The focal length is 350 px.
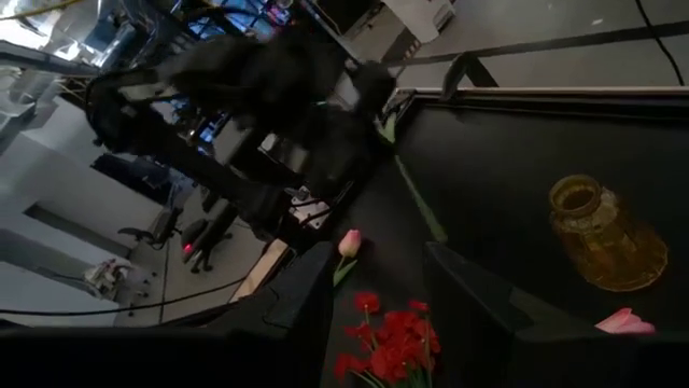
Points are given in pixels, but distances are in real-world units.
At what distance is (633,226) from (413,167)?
36.3 centimetres

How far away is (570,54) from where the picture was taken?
5.403 feet

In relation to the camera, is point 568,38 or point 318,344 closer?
point 318,344

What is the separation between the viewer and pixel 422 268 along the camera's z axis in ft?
1.52

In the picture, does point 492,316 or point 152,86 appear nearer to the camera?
point 492,316

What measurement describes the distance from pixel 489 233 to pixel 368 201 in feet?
0.86

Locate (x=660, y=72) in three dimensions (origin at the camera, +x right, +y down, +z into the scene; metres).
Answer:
(1.140, -0.449, 1.262)

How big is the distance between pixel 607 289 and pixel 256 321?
34.3cm

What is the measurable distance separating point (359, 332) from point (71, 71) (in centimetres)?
456.9

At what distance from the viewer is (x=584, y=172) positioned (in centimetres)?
37.7

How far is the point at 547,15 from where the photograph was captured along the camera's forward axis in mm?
1935

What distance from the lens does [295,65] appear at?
12.38 inches

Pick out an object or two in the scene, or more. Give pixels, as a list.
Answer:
- amber glass vase [598,233]

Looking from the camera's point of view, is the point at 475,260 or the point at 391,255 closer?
the point at 475,260

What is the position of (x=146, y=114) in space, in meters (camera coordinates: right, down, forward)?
(-0.304, -0.123, 0.525)

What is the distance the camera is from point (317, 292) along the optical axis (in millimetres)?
75

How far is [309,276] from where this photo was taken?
3.07 inches

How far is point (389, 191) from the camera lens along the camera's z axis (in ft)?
2.01
